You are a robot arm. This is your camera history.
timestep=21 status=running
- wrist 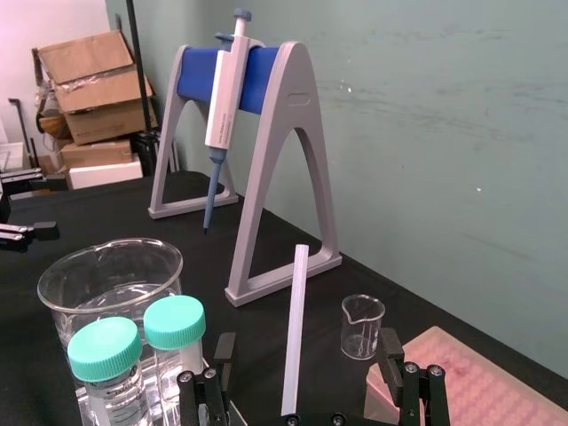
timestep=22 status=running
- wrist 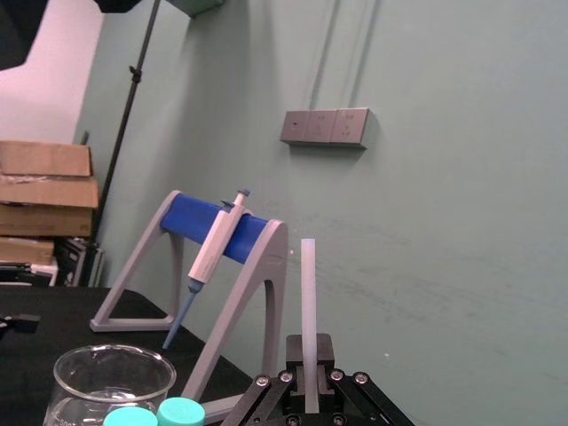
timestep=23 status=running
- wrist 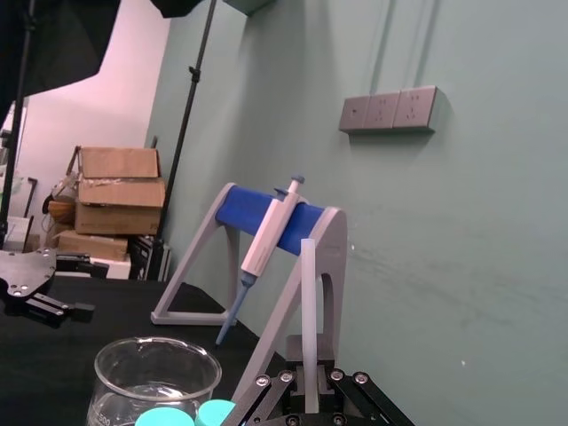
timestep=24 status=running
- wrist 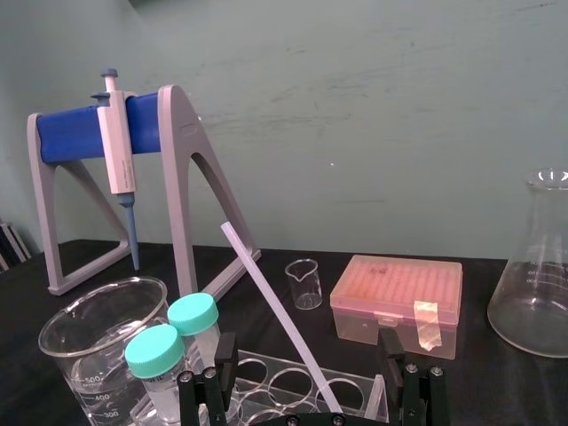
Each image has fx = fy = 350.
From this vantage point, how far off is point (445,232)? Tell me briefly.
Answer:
Roughly 708 mm from the viewpoint.
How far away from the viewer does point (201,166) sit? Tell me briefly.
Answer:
Approximately 453 mm.
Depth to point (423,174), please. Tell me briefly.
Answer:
Around 675 mm.
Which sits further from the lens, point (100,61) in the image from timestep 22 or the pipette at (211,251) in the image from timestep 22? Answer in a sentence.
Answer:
That would be point (100,61) in the image from timestep 22.
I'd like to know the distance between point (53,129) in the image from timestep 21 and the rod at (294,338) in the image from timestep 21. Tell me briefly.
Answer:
Roughly 2207 mm.
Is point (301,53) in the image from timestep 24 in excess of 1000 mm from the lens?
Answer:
no
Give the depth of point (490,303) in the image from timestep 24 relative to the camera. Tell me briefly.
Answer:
Roughly 343 mm from the viewpoint.
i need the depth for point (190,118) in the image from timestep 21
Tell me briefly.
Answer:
Maybe 1555 mm.
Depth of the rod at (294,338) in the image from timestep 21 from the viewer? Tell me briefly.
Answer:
Looks like 170 mm.
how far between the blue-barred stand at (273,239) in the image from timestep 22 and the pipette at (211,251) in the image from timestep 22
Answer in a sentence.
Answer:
That's roughly 91 mm.
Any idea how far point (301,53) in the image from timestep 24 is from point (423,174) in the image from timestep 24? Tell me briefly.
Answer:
Around 332 mm, point to point.
